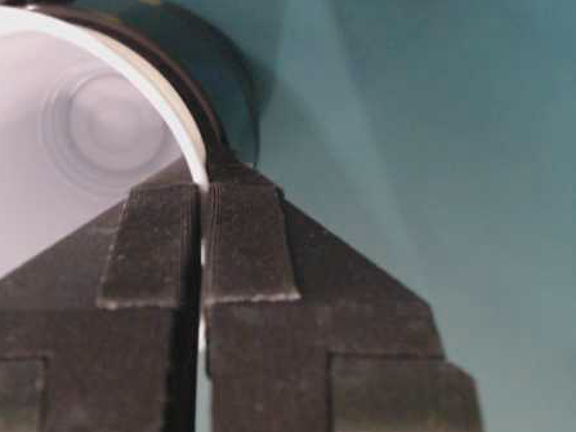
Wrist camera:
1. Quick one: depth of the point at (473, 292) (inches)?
9.9 in
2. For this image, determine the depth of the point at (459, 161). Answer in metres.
0.240 m
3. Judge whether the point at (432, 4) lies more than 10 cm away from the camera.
yes
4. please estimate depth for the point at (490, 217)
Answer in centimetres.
24.5 cm
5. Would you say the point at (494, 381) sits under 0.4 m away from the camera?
yes
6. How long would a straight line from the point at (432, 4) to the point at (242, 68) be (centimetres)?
5.4 cm
